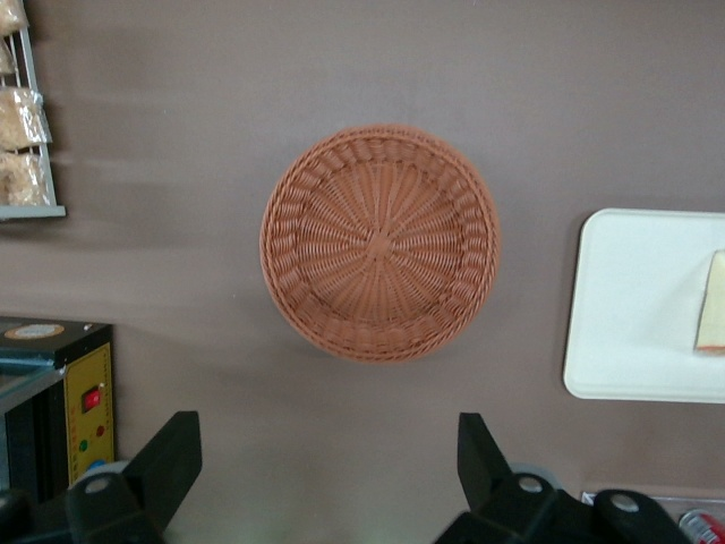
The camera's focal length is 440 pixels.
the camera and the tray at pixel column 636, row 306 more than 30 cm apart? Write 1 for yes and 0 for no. 1
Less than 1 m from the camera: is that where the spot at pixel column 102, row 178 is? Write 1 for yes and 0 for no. 1
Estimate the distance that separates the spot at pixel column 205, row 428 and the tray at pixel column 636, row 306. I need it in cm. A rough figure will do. 64
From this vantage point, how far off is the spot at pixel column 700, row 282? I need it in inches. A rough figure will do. 24
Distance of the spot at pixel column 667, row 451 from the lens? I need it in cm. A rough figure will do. 64
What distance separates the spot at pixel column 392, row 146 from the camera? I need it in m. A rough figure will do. 0.53
